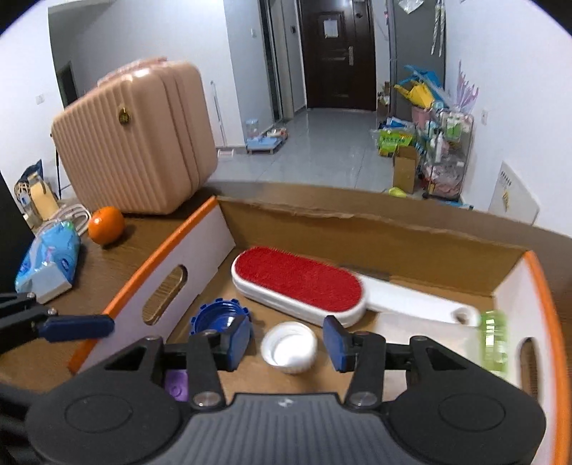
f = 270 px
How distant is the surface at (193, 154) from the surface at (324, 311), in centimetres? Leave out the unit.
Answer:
31.2
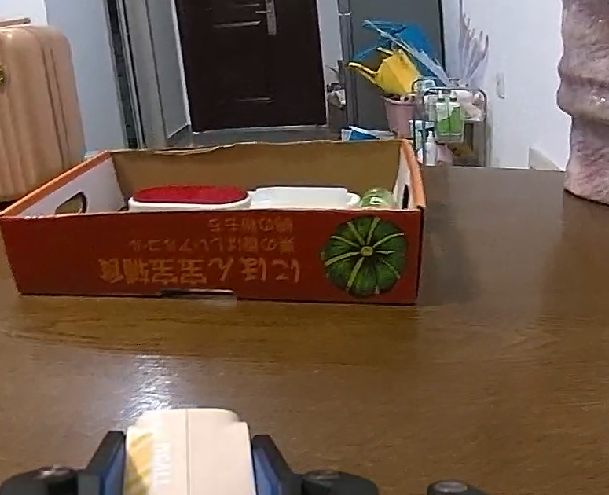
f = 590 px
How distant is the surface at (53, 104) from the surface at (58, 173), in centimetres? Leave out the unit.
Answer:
9.3
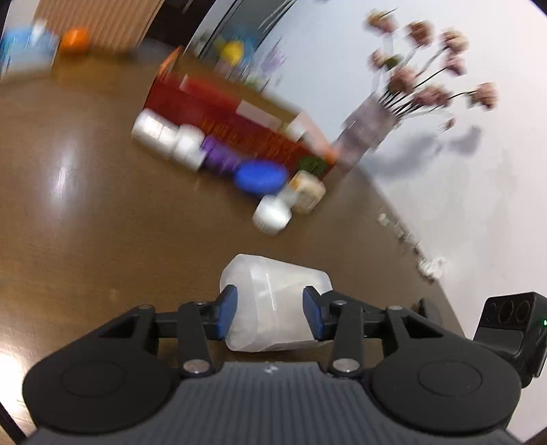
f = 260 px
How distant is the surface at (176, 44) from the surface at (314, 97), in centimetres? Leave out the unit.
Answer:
379.4
